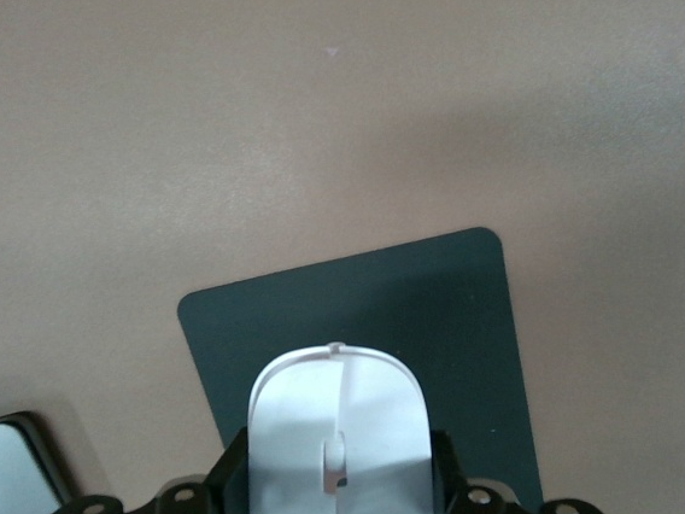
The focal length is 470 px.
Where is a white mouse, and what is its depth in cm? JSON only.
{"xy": [340, 482], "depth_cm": 13.3}
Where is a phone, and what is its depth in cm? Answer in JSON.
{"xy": [27, 488], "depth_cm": 25.0}
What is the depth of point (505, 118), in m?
0.21
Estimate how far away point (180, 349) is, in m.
0.24
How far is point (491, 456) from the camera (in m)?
0.25
